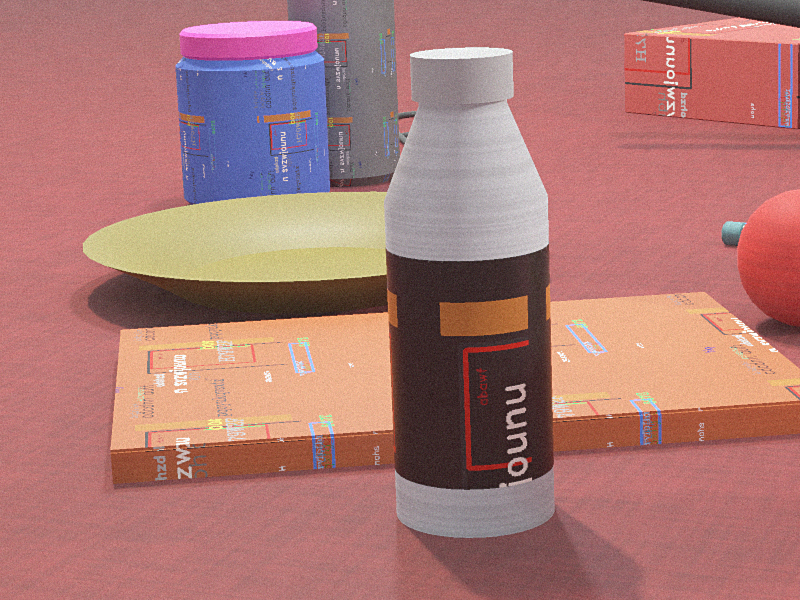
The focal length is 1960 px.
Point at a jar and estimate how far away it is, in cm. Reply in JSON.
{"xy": [251, 111], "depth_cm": 108.7}
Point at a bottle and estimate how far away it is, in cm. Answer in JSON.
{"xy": [469, 306], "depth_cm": 56.4}
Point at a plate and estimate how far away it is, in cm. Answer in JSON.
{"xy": [258, 252], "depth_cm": 98.2}
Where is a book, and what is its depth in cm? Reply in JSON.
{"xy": [345, 395], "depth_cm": 69.4}
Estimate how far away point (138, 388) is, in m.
0.71
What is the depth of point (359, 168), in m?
1.18
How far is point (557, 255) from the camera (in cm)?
96.7
